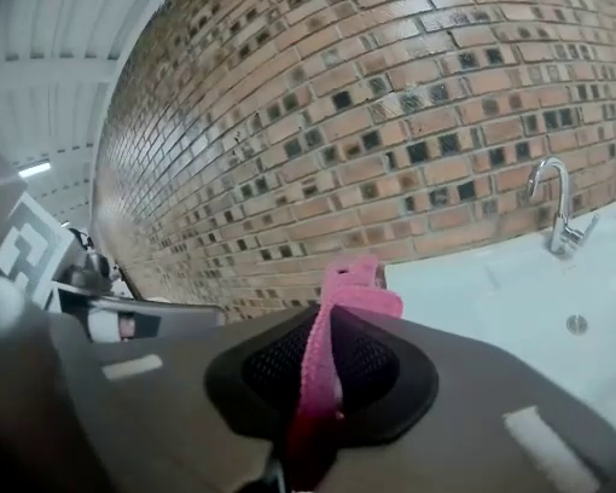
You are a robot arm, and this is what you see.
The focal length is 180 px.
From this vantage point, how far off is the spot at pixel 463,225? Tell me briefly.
Roughly 367 mm.

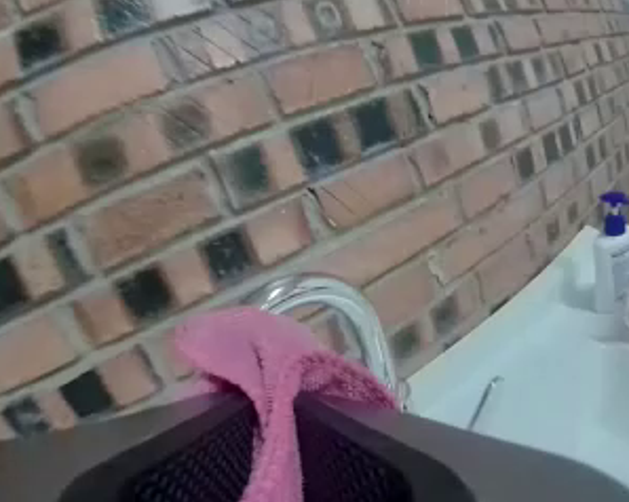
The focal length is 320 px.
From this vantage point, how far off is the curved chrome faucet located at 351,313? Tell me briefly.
Roughly 234 mm.

